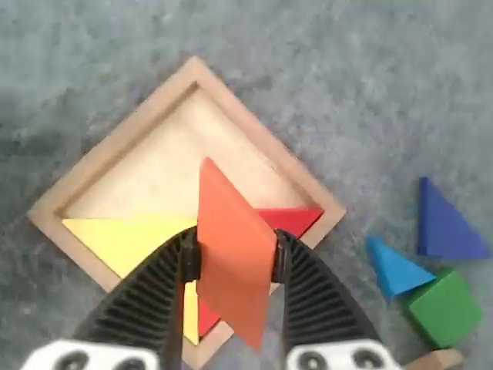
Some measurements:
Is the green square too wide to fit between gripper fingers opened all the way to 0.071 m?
No.

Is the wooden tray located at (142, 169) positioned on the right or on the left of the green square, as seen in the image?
left

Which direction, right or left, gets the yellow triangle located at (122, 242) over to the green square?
right

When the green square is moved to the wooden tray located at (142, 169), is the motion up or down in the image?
up

